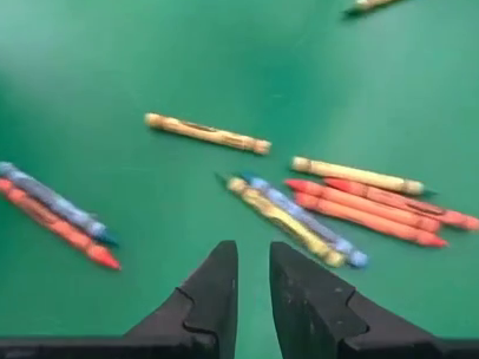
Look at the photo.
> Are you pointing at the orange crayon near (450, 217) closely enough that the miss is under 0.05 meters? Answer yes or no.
No.
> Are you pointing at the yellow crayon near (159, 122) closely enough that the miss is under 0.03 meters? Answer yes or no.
No.
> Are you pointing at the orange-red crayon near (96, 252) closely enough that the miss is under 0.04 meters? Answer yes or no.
No.
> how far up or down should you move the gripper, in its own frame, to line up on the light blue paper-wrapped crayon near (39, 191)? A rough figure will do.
Down by 2 centimeters.
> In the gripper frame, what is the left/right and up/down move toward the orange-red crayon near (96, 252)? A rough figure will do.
Left by 8 centimeters and down by 5 centimeters.
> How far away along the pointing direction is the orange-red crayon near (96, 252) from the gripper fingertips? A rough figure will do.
9 centimeters.
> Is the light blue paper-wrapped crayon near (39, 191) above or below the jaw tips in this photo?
Above.
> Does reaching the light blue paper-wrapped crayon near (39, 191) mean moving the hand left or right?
Left.
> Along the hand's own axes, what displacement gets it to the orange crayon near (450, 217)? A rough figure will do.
Right by 13 centimeters, down by 4 centimeters and forward by 11 centimeters.
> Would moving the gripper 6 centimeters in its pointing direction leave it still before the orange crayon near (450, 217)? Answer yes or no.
Yes.
